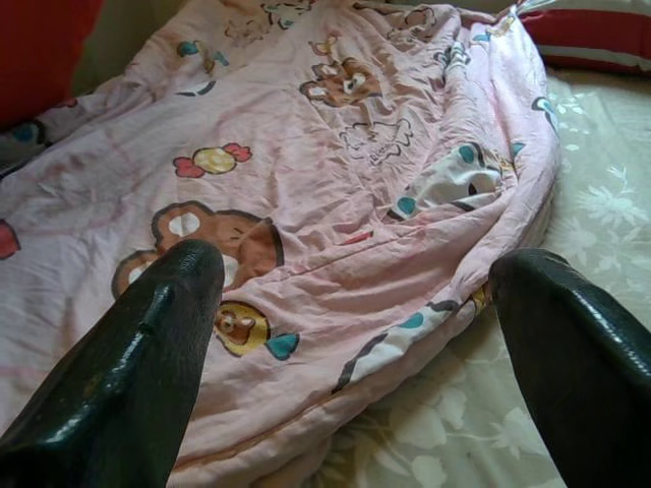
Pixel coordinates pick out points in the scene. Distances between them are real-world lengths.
The point at (535, 47) and the point at (269, 420) sit about 41.5 inches from each other.
Out of the point at (104, 277) and the point at (331, 40), closest to the camera is the point at (104, 277).
Depth comparison of the point at (269, 420) and the point at (492, 191): the farther is the point at (492, 191).
Seen from the camera, the point at (617, 83) lies at a depth of 35.6 inches.
From the viewpoint of this photo, the point at (535, 47) is 38.1 inches away.
The camera is separated from the point at (456, 174) by 22.6 inches.
